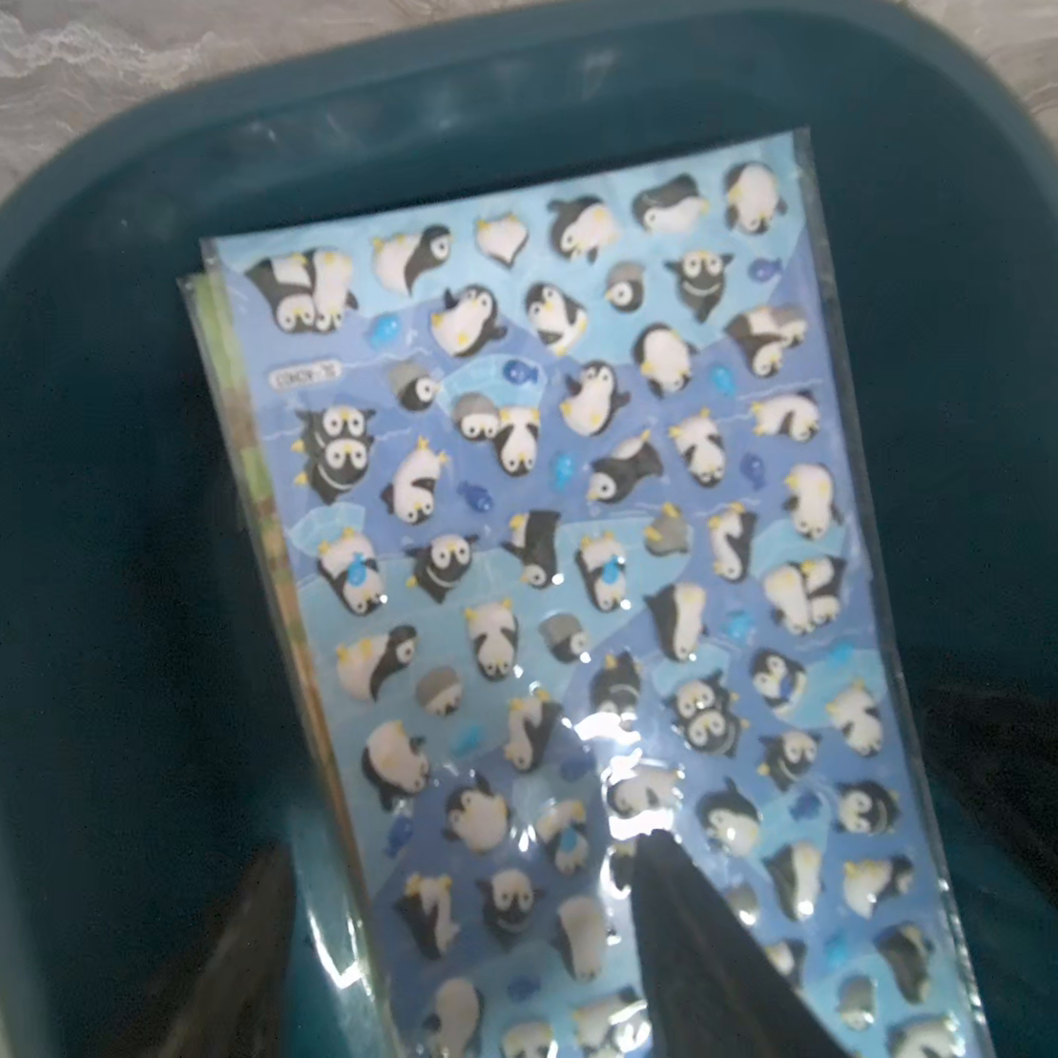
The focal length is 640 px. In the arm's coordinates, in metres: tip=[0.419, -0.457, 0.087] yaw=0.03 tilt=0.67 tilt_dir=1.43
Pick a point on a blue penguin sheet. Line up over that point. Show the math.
Blue penguin sheet: at (527, 383)
Spot straight below the gripper: (460, 848)
Gap right in the picture ≈ 0.009 m
Gap up in the picture ≈ 0.068 m
Picture right, in the arm's axes = (cos(yaw), sin(yaw)) = (cos(0.03), sin(0.03)) = (1.000, 0.030)
Picture up, in the arm's axes = (-sin(yaw), cos(yaw)) = (-0.030, 1.000)
Move = gap right × picture right + gap up × picture up = 0.009 × (1.000, 0.030) + 0.068 × (-0.030, 1.000) = (0.007, 0.068) m
Goal = tip + move = (0.419, -0.457) + (0.007, 0.068) = (0.426, -0.389) m
Length of the move = √(0.007² + 0.068²) = 0.068 m
Lined up to begin with (within 0.02 m)? 0.068 ≥ 0.02, so no
